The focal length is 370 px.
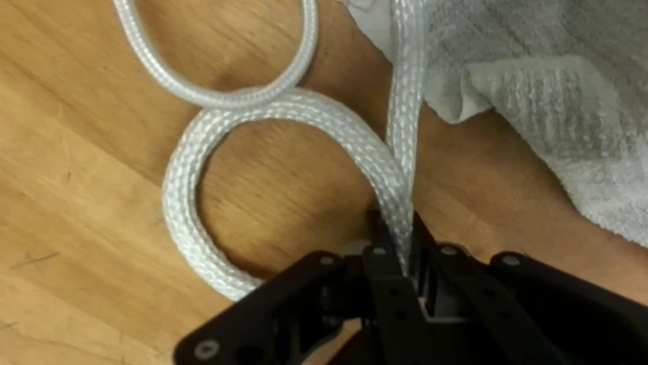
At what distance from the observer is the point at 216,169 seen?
16.8 cm

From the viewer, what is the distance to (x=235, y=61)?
158mm

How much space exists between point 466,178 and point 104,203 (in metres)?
0.170

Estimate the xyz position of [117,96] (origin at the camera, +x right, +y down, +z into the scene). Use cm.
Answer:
(-8.9, -3.8, 15.9)

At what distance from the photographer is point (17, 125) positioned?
161 mm

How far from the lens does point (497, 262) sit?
0.120 meters

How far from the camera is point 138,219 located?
174 millimetres

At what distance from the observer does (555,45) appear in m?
0.163

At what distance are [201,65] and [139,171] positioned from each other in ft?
0.183

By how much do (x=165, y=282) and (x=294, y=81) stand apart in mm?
116

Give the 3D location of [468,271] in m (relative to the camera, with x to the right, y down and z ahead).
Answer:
(0.045, 0.027, 0.116)

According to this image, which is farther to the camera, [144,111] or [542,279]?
[144,111]

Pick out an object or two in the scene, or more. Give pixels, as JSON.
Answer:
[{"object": "thinner white cord", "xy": [202, 96]}, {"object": "thick white braided rope", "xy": [177, 188]}]

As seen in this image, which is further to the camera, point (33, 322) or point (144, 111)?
point (33, 322)

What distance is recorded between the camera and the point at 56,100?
159mm

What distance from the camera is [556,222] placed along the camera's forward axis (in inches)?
7.31

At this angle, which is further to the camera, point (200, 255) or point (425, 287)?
point (200, 255)

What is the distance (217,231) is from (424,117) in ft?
0.361
